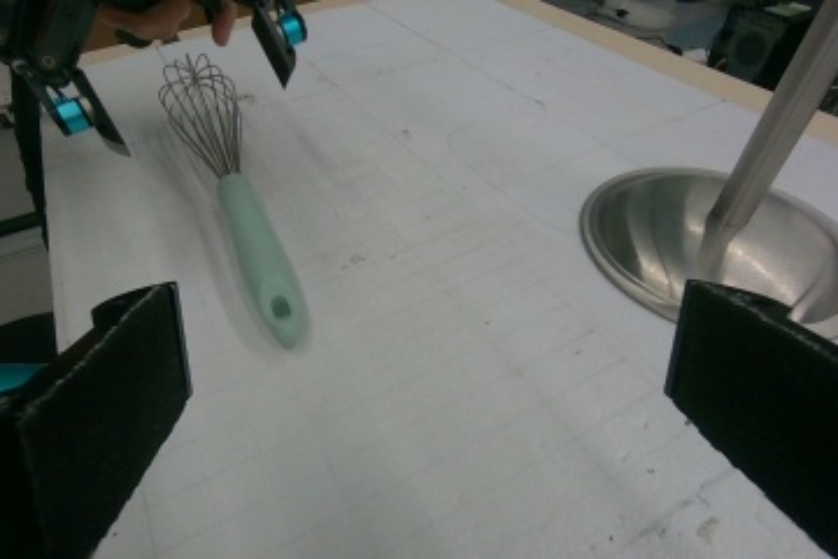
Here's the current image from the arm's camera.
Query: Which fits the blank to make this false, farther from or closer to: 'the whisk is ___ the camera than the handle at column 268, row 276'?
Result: closer to
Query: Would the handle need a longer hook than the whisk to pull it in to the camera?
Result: no
